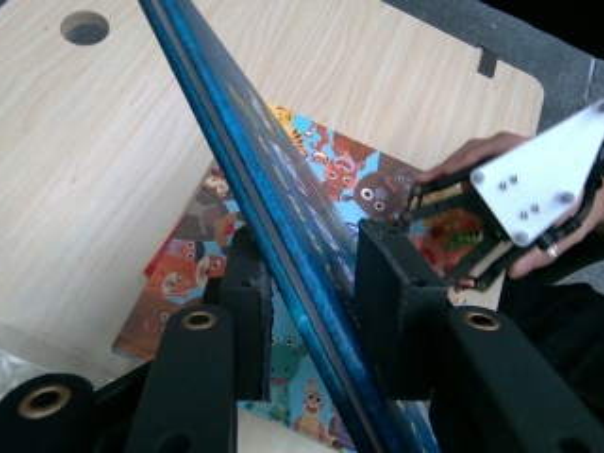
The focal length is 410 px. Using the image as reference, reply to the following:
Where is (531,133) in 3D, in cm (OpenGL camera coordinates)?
(28.0, 11.4, -51.5)

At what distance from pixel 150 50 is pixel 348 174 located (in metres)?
0.257

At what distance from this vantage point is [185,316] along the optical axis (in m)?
0.071

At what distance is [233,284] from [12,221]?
355 mm

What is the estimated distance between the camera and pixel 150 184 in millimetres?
382

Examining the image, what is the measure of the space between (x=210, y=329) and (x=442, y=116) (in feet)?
1.593

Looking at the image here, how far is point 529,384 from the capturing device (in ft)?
0.189

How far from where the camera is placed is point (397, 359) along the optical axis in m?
0.080

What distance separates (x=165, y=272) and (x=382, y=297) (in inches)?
10.55

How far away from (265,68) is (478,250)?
30.1 centimetres

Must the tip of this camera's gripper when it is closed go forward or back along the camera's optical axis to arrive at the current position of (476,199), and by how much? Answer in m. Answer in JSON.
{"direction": "forward", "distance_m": 0.197}

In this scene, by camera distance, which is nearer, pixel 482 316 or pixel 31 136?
pixel 482 316

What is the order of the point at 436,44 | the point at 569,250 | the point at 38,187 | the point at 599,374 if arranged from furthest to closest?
the point at 569,250, the point at 436,44, the point at 599,374, the point at 38,187

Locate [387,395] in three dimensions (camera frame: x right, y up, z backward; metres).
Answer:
(0.017, -0.033, -0.082)

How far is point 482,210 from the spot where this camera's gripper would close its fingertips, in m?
0.241

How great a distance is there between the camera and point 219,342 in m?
0.065

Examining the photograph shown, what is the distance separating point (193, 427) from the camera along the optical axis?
0.162 feet

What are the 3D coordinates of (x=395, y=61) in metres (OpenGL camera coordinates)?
(0.114, 0.203, -0.509)

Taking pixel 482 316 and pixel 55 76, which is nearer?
pixel 482 316

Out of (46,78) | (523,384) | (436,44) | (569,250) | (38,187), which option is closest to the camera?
(523,384)

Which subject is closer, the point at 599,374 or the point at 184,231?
the point at 184,231

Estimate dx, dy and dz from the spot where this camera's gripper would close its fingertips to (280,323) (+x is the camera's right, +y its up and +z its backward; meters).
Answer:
(-0.021, -0.070, -0.212)

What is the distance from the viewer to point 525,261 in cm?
30.4

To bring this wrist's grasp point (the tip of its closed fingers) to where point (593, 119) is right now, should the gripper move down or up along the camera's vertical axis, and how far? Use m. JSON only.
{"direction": "up", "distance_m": 0.067}

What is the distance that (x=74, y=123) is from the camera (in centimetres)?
38.7

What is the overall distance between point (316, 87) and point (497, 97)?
0.235 metres

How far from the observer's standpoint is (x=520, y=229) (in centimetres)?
25.7
